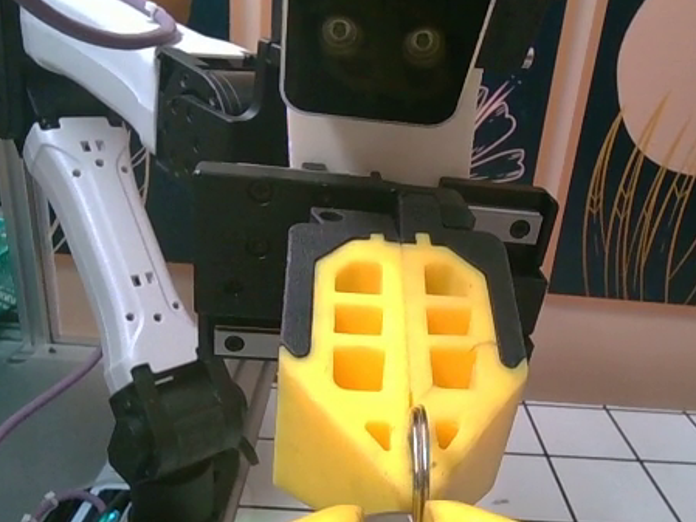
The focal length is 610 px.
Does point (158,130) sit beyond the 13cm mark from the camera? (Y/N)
Y
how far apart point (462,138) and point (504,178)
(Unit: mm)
567
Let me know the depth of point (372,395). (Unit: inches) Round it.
4
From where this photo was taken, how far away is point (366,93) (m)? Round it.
0.15
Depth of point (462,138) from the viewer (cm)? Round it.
17
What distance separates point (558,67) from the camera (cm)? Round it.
67
